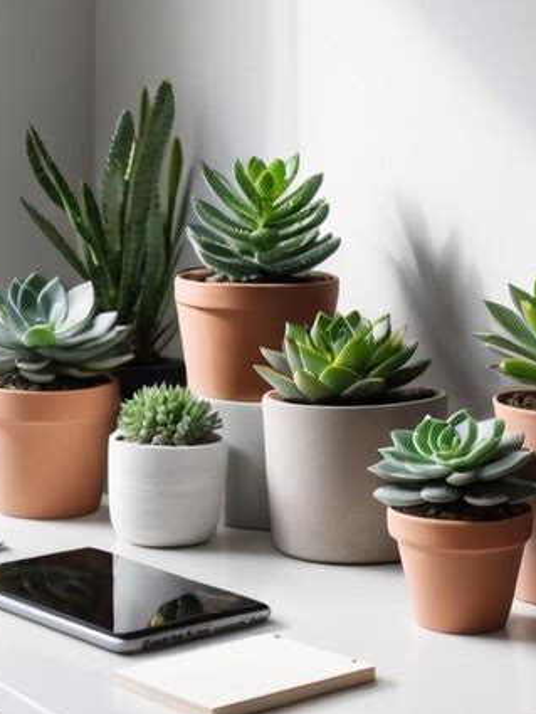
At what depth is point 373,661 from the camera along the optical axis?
1163 mm

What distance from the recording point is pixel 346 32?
1.60m

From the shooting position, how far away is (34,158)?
1816 millimetres

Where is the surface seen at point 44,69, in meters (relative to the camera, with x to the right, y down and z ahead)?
(-0.27, -0.35, 1.91)

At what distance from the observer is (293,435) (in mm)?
1393

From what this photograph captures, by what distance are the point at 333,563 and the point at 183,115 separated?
0.65 metres

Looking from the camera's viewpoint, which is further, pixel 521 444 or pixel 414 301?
pixel 414 301

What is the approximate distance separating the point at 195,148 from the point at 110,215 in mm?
135

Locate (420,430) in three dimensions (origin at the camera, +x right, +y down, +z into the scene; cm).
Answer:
(12, 6, 123)

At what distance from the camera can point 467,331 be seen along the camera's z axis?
1495 mm

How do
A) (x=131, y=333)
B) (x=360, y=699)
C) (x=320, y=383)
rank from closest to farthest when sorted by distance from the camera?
1. (x=360, y=699)
2. (x=320, y=383)
3. (x=131, y=333)

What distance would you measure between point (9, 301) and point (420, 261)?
0.42 metres

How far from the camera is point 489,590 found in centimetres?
120

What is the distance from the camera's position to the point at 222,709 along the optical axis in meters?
1.03

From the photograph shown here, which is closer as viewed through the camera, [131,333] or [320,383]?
[320,383]

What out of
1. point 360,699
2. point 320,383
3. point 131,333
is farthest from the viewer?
point 131,333

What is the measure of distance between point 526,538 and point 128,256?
0.70 m

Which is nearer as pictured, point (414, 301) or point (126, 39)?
point (414, 301)

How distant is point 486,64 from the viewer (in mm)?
1442

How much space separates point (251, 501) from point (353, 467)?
0.62ft

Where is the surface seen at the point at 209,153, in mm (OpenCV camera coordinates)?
(-68, -233, 1814)

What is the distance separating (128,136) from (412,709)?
35.8 inches

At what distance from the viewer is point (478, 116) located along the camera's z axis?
1455 millimetres
